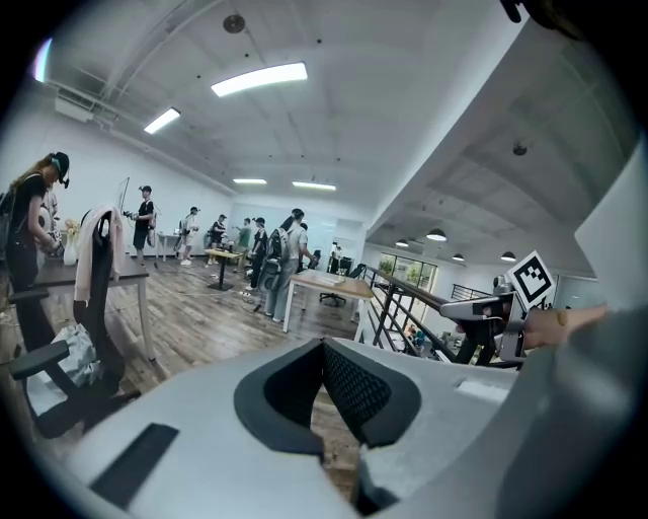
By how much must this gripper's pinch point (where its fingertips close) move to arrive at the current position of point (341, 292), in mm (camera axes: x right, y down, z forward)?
(197, 304, 1608)

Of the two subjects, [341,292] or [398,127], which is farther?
[398,127]

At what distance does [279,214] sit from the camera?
17.857 feet

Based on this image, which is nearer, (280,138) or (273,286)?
(273,286)

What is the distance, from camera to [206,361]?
101.4 cm

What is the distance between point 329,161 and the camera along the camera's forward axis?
3951 mm

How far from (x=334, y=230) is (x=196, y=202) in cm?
501.5

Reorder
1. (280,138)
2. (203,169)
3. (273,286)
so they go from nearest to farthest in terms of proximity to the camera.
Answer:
(273,286) → (280,138) → (203,169)

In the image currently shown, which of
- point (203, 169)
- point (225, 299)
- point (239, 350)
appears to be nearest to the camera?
point (239, 350)

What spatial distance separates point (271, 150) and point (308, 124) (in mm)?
1642

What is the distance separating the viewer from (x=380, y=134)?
2562 millimetres

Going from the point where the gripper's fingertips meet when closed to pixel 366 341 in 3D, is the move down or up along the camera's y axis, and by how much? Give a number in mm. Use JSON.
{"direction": "down", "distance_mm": 1025}

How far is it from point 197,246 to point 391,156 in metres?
6.80

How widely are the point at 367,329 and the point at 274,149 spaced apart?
499.9 cm

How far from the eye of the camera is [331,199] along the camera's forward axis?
204.43 inches

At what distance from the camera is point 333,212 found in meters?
5.20

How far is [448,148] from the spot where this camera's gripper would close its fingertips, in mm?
1598

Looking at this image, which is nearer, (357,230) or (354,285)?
(354,285)

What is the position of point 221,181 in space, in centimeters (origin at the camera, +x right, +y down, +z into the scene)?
(-375.9, -291.1, 464.3)

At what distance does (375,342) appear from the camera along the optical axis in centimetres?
179.4

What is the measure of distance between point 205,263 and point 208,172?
3.06 meters

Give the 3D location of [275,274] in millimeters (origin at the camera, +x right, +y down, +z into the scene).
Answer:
(-657, 180, 2047)

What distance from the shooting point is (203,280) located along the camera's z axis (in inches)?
114.12

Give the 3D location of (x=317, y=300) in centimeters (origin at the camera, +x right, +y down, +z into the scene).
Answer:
(-14.7, 91.6, 348.3)

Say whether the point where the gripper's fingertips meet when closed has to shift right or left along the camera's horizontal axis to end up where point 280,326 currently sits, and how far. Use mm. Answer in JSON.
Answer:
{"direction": "left", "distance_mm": 605}

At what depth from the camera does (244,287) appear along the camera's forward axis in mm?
3210

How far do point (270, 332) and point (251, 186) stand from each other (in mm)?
5972
